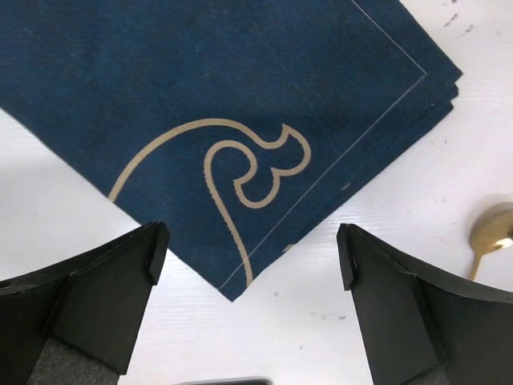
> Should the hand be moved left or right to match up with the gold spoon?
Right
> Tool tip moves 40 millimeters along its heading. Still short of the gold spoon afterwards? (Y/N)
Y
